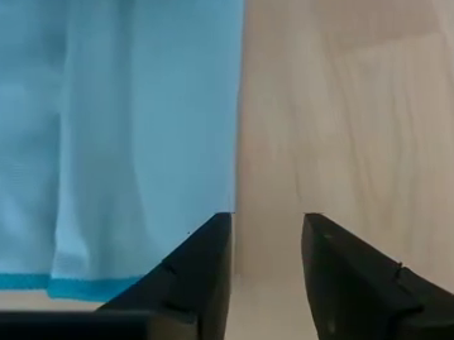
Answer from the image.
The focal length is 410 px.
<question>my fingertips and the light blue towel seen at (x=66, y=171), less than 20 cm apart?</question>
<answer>Yes</answer>
